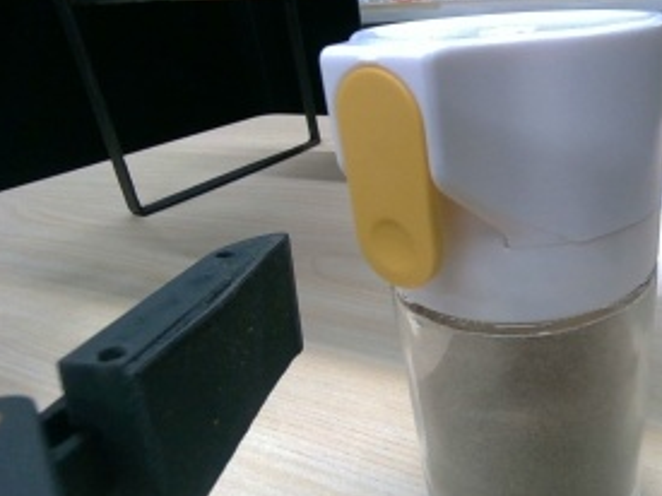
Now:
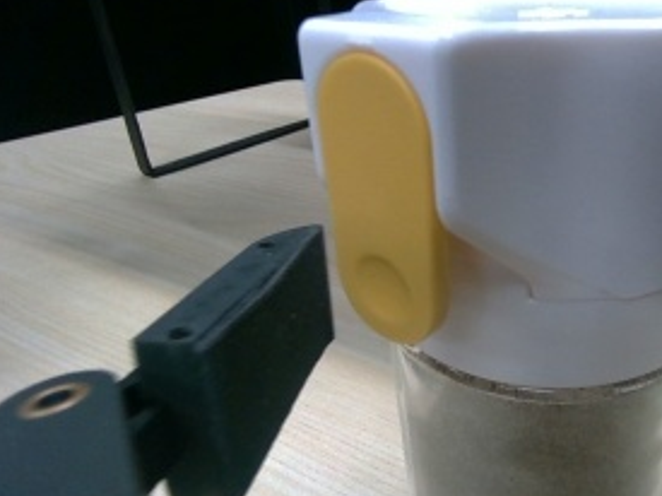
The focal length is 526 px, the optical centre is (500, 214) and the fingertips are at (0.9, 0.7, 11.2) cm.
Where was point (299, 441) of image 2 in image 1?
[313, 434]
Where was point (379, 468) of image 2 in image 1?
[389, 449]
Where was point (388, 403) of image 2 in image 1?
[393, 394]
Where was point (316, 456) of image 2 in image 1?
[331, 444]
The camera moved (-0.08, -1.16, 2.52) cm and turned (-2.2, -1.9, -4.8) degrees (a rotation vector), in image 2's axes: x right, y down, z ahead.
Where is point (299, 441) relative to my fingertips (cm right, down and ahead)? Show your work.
Same point in image 1: (313, 434)
Lens distortion: small
With the camera's turn undone = (313, 434) rotated by (2.2, 1.9, 4.8) degrees = (319, 393)
Shift in y = 393 - 441 = -48 px
Pixels from centre = 393 - 214 = 179 px
Depth = (focal length × move down - pixels from centre × move ahead) / shift = (526 × (-1.16) - 179 × 2.52) / (-48) = (-610.16 - 451.08) / (-48) = -1061.24 / (-48) = 22.1 cm
Right of the camera ≈ -8.5 cm
Down from the camera ≈ 9.7 cm
From the fingertips = (right, down, depth) - fingertips = (-8.5, 9.7, 22.1) - (0.9, 0.7, 11.2) = (-9.4, 9.0, 10.9) cm
Would the fingertips close on that exact spot? no
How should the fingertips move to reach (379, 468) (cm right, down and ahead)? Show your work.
Same point in image 1: (389, 449)
Lens distortion: small
With the camera's turn undone = (389, 449) rotated by (2.2, 1.9, 4.8) degrees = (391, 415)
Shift in y = 415 - 468 = -53 px
Pixels from centre = 415 - 214 = 201 px
Depth = (focal length × move down - pixels from centre × move ahead) / shift = (526 × (-1.16) - 201 × 2.52) / (-53) = (-610.16 - 506.52) / (-53) = -1116.68 / (-53) = 21.1 cm
Right of the camera = (x - centre x) × depth / focal length = (379 - 500) × 21.1 / 526 = -4.9 cm
Down from the camera = (y - centre y) × depth / focal length = (468 - 214) × 21.1 / 526 = 10.2 cm
From the fingertips = (right, down, depth) - fingertips = (-4.9, 10.2, 21.1) - (0.9, 0.7, 11.2) = (-5.8, 9.5, 9.9) cm
Would the fingertips close on that exact spot? no
